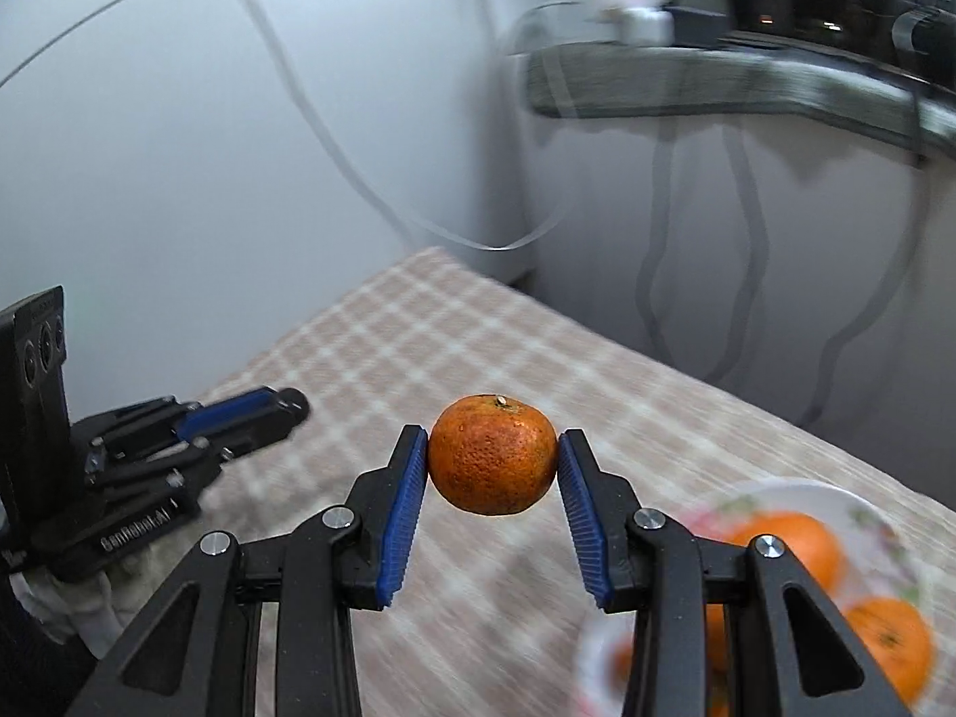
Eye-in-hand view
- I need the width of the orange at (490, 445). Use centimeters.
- It's about 3.5 cm across.
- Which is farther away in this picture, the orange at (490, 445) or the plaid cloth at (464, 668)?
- Probably the plaid cloth.
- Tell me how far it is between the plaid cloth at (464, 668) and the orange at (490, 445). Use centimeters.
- Estimated: 14.0 cm.
